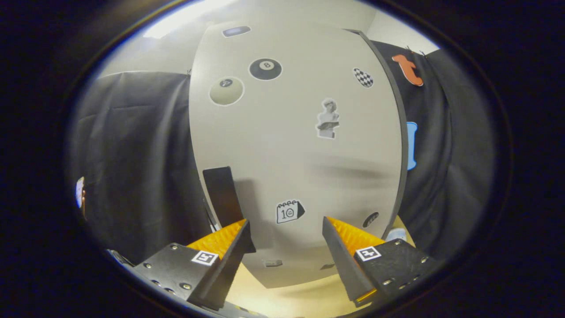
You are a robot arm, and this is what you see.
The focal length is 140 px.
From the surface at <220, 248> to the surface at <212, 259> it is 0.021 m.
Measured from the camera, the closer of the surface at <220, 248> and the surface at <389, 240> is the surface at <220, 248>.
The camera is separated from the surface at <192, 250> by 0.066 m.
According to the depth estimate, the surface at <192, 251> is 0.064 m from the camera.
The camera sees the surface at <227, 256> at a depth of 0.073 m.
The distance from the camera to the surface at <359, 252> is 0.067 m.
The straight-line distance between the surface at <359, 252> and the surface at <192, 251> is 0.110 m.
